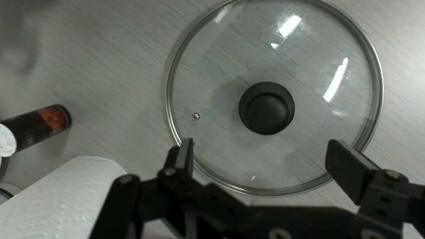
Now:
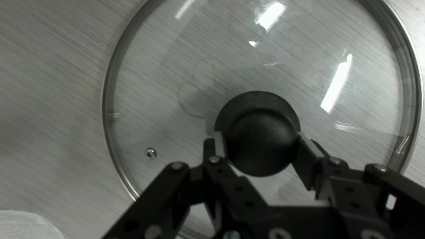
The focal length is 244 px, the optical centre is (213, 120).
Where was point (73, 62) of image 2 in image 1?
[147, 60]
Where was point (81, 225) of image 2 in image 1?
[142, 170]
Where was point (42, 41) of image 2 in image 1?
[128, 45]
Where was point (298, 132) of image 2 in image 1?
[292, 111]
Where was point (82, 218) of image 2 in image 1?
[143, 166]
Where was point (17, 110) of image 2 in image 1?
[107, 89]
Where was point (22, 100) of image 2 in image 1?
[111, 83]
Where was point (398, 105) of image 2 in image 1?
[367, 100]
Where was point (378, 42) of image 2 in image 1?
[355, 57]
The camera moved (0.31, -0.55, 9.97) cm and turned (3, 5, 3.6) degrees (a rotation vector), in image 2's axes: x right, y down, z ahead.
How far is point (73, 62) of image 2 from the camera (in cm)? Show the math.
In image 1: (147, 60)
Lens distortion: small
Without the rotation = (147, 60) rotated by (-3, -5, -3.6) degrees = (121, 77)
Parallax in x = 121 − 73 = 48 px
Pixels from centre = 121 − 213 = -92 px
Depth = (focal length × move right − pixels from centre × move ahead) / parallax = (244 × 0.31 − (-92) × 9.97) / 48 = (75.64 − (-917.24)) / 48 = 992.88 / 48 = 20.7 cm
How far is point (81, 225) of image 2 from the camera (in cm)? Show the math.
In image 1: (142, 170)
Lens distortion: small
Without the rotation = (142, 170) rotated by (-3, -5, -3.6) degrees = (121, 190)
Parallax in x = 121 − 81 = 40 px
Pixels from centre = 121 − 213 = -92 px
Depth = (focal length × move right − pixels from centre × move ahead) / parallax = (244 × 0.31 − (-92) × 9.97) / 40 = (75.64 − (-917.24)) / 40 = 992.88 / 40 = 24.8 cm
